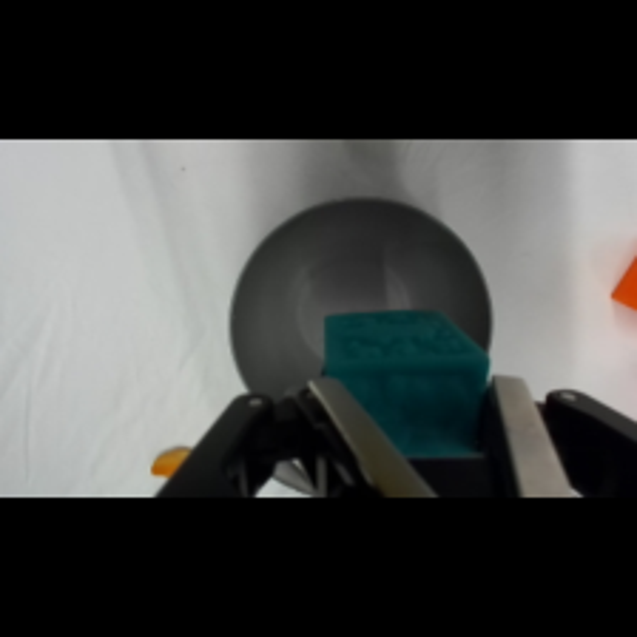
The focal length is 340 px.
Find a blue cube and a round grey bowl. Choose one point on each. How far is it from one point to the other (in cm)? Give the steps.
Blue cube: pixel (405, 376), depth ≈ 11.7 cm
Round grey bowl: pixel (285, 291), depth ≈ 27.6 cm
Difference in the image plane ≈ 7.1 cm
Depth difference = 27.6 − 11.7 = 15.9 cm
Distance = √(difference in the image plane² + depth difference²) = √(7.1² + 15.9²) = 17.4 cm
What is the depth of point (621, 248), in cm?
26.8
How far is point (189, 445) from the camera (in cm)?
32.3
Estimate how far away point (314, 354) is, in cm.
29.4
